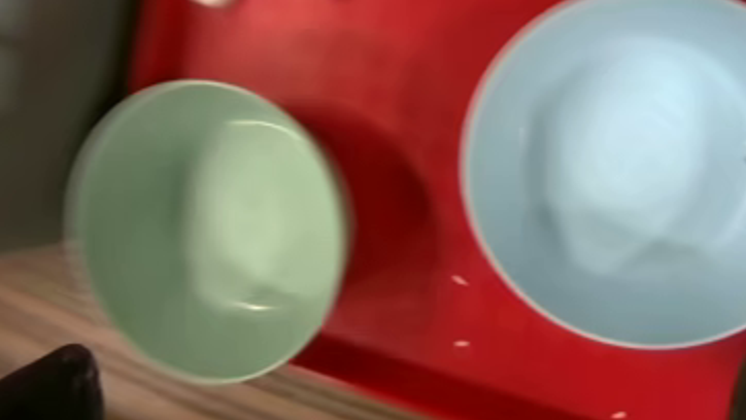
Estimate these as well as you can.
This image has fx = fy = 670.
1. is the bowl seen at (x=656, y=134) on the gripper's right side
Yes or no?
yes
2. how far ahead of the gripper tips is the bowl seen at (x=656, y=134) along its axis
Approximately 0.164 m.
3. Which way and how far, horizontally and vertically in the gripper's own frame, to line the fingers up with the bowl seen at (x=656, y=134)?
Right by 0.093 m, then down by 0.037 m.
